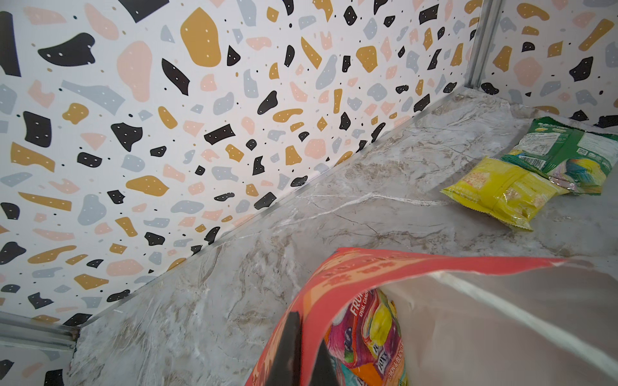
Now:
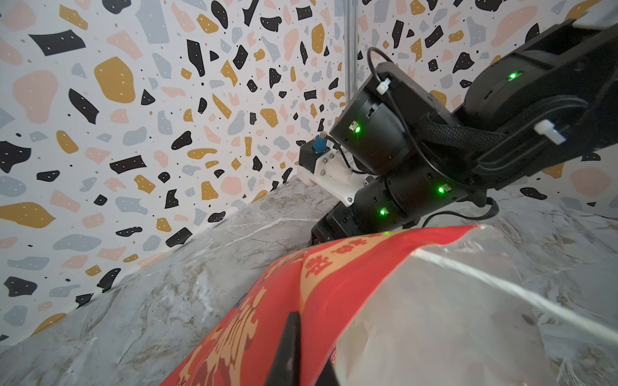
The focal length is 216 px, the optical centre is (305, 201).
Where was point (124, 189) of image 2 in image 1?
[218, 159]
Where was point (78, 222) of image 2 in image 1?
[185, 189]
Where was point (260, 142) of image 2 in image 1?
[351, 94]
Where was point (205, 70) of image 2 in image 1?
[294, 4]
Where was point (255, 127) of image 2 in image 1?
[347, 76]
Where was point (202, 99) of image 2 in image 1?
[289, 47]
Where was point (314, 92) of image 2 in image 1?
[435, 8]
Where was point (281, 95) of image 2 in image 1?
[387, 22]
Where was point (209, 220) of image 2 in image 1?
[291, 184]
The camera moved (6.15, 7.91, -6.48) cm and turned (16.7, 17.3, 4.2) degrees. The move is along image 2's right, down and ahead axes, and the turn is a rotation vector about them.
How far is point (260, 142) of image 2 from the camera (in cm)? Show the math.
Match in image 1: (351, 94)
Lens distortion: small, but non-square pixels can throw off triangulation
Estimated depth ≈ 60.1 cm
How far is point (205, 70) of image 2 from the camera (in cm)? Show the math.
Match in image 1: (294, 4)
Lens distortion: small, but non-square pixels can throw off triangulation
Estimated depth ≈ 45.7 cm
